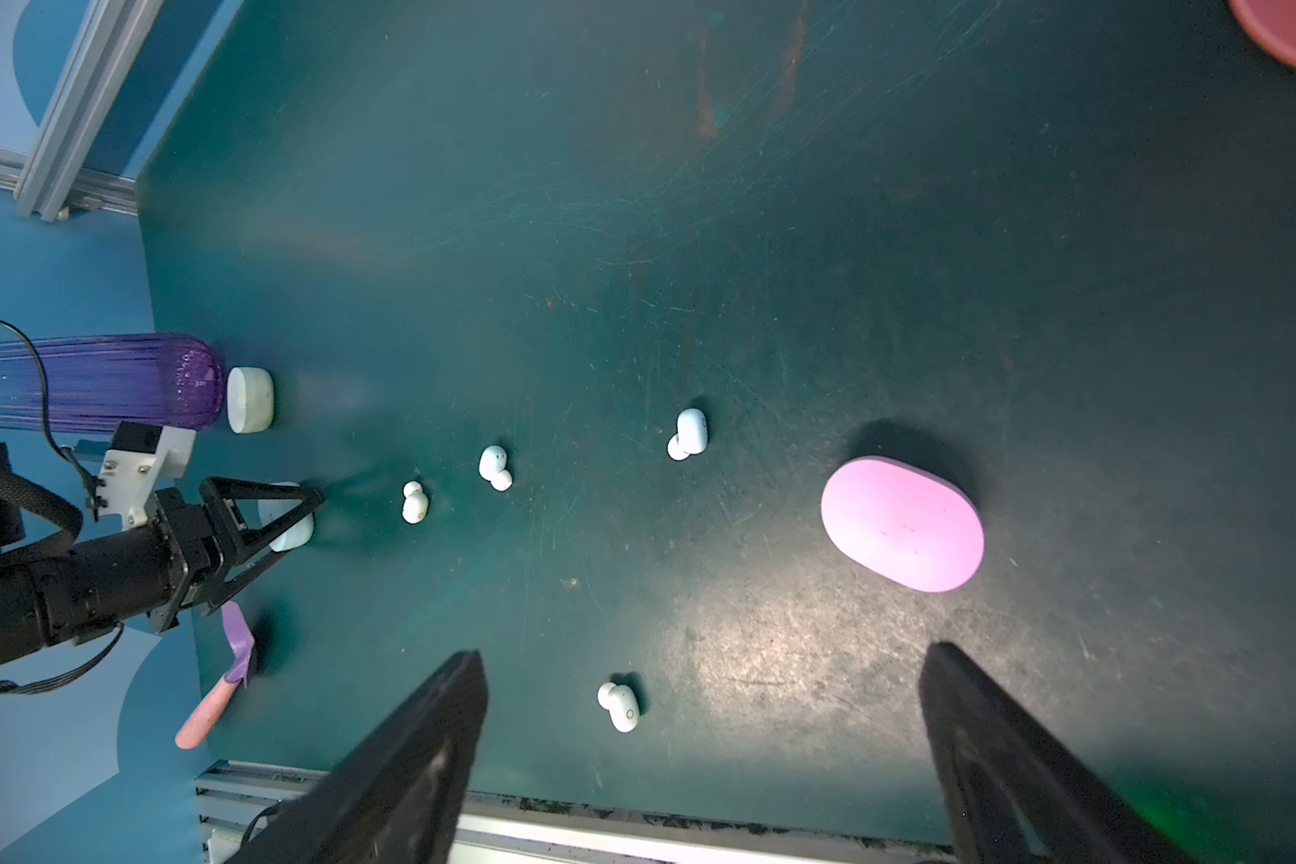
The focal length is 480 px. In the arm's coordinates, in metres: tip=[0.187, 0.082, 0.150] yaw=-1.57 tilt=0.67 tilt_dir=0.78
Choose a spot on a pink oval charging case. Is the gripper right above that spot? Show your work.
Pink oval charging case: pixel (901, 523)
Going straight down, the gripper lands at: (835, 540)
Offset right in the picture ~ 0.024 m
Offset up in the picture ~ 0.010 m
Picture right, in the arm's axes = (cos(yaw), sin(yaw)) = (cos(-1.57), sin(-1.57)) = (0.001, -1.000)
Picture up, in the arm's axes = (-sin(yaw), cos(yaw)) = (1.000, 0.001)
Move = offset right * picture right + offset up * picture up = 0.024 * (0.001, -1.000) + 0.010 * (1.000, 0.001) = (0.010, -0.024) m
Goal = tip + move = (0.187, 0.082) + (0.010, -0.024) = (0.197, 0.058) m
Length of the move = sqrt(0.010**2 + (-0.024)**2) = 0.026 m
Lined up (within 0.02 m)? 0.026 >= 0.02, so no
